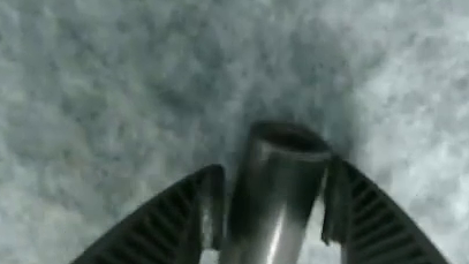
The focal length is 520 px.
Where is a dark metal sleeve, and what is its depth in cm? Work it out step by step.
Position in the image: (274, 202)
Edges: (232, 193), (309, 217)
Apparent size = √((309 - 232)² + (217 - 193)²) = 81 px
Physical size ≈ 1.8 cm
Distance from the camera = focal length · physical size / apparent size = 520 · 1.8 / 81 = 11.6 cm
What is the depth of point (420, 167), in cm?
11.7
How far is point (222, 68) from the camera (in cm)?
11.4
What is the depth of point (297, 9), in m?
0.109
